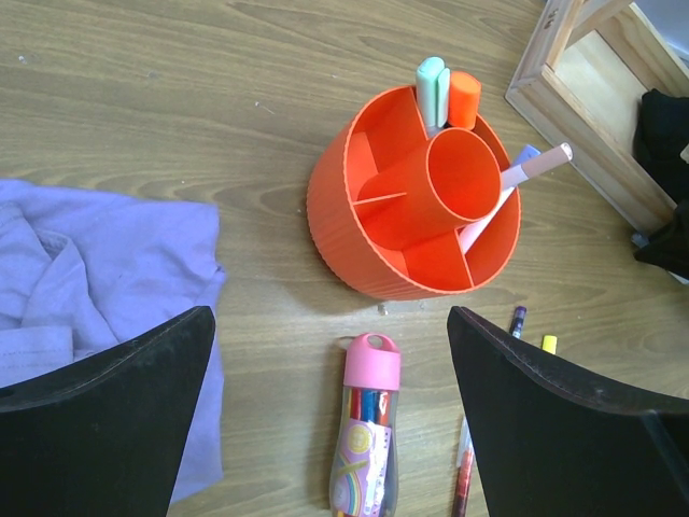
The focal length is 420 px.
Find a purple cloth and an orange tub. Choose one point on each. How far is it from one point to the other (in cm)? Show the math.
Purple cloth: at (99, 266), depth ≈ 25.5 cm
Orange tub: at (389, 207), depth ≈ 29.3 cm
Difference across the image ≈ 18.5 cm
Depth difference = 29.3 − 25.5 = 3.8 cm
Distance = √(difference across the image² + depth difference²) = √(18.5² + 3.8²) = 18.9 cm
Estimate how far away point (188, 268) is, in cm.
26.7
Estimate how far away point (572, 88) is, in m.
0.53
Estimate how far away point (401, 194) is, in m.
0.28
